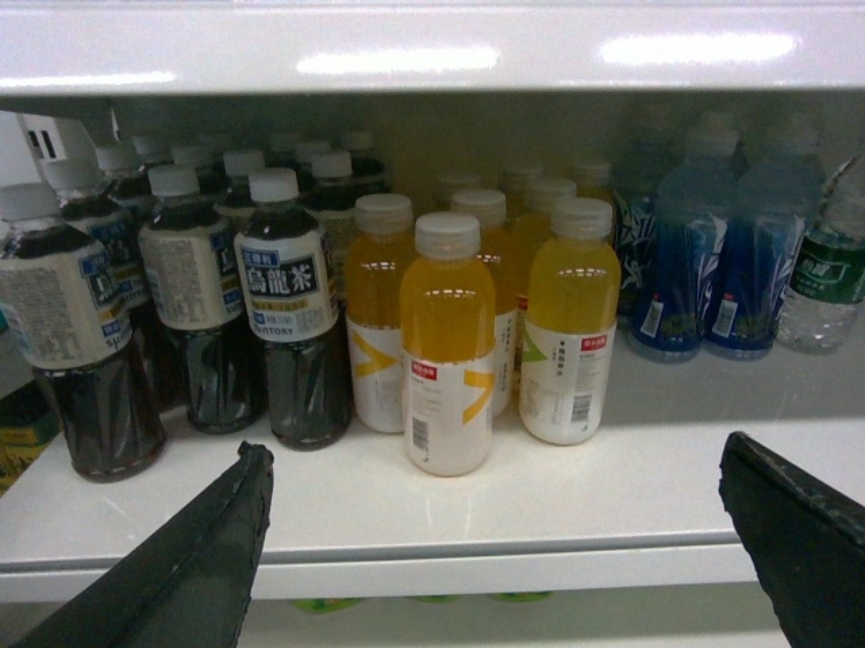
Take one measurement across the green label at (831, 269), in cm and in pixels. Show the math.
True size ≈ 5.0 cm
Opposite edges: (824, 302), (836, 249)
Size in pixels = √((836 − 824)² + (302 − 249)²) = 54 px
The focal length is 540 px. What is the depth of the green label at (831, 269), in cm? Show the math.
Distance = focal length × true size / size in pixels = 540 × 5.0 / 54 = 50.0 cm
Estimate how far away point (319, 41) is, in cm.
18.8
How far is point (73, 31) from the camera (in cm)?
18.5
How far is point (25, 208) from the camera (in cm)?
31.0
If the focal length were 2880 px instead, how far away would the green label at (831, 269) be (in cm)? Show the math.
Distance = focal length × true size / size in pixels = 2880 × 5.0 / 54 = 266.7 cm
